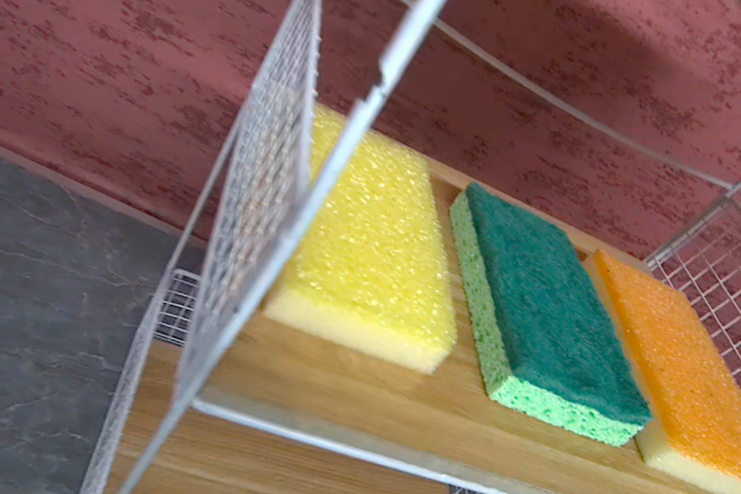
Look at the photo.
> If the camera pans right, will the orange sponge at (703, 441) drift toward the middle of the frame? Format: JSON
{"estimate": "yes"}
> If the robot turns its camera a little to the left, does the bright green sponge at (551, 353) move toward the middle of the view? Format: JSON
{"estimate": "no"}
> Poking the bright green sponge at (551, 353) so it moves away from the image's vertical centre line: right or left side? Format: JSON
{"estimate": "left"}
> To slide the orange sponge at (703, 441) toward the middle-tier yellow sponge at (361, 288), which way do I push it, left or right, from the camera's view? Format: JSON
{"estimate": "left"}
